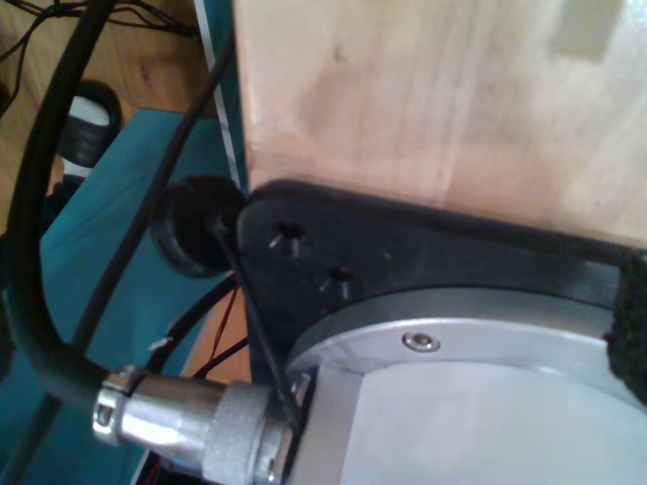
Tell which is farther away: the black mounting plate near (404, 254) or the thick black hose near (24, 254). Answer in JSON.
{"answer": "thick black hose"}
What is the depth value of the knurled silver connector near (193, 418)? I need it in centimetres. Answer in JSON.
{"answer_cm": 15.1}
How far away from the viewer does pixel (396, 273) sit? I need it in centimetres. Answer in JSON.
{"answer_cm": 13.6}
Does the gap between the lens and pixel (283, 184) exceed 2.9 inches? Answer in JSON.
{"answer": true}
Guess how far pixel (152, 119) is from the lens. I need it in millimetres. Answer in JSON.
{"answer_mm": 1265}
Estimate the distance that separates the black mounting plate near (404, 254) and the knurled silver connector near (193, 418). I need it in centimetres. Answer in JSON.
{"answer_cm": 6.6}
